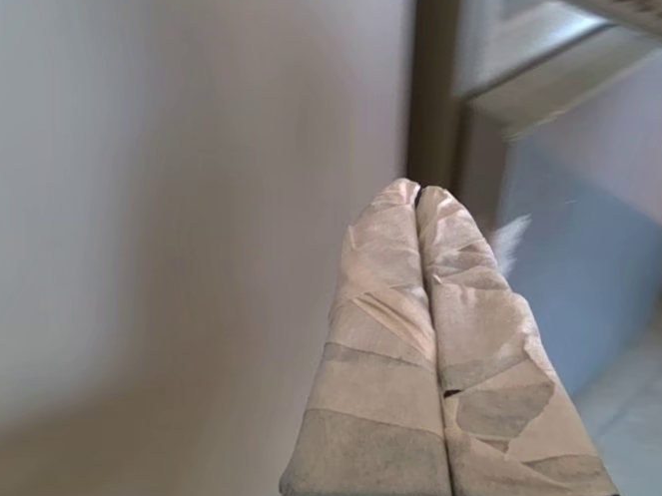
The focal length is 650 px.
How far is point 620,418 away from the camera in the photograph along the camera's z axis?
1.121 meters

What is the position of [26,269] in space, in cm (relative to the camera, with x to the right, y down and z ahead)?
(-15.8, 1.1, 34.3)

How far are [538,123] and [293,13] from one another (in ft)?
0.674

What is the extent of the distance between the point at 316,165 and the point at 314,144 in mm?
18

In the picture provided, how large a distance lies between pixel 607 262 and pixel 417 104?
404 mm

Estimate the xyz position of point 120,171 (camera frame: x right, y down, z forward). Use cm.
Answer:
(-11.2, -4.1, 34.9)

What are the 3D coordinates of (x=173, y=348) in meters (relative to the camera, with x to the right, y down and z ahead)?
(-0.110, 0.070, 0.457)

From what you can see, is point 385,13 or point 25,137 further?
point 385,13

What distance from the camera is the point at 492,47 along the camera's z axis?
488 mm

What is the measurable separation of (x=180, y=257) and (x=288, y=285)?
0.381 feet

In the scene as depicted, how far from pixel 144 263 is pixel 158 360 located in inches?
3.52

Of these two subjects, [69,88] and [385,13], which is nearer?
[69,88]

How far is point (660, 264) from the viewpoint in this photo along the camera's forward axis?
0.999 meters

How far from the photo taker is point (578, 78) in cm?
51.5

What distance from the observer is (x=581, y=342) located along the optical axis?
92.7 cm

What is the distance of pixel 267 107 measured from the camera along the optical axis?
391mm

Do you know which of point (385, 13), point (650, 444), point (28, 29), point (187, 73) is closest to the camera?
point (28, 29)

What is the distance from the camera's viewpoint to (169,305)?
1.418 ft

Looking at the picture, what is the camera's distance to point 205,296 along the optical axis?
450mm

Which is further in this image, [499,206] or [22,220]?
[499,206]

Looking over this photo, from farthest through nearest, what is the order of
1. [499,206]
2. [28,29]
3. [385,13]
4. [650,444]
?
[650,444]
[499,206]
[385,13]
[28,29]

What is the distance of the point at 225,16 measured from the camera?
13.28 inches

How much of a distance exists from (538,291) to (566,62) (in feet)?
0.805
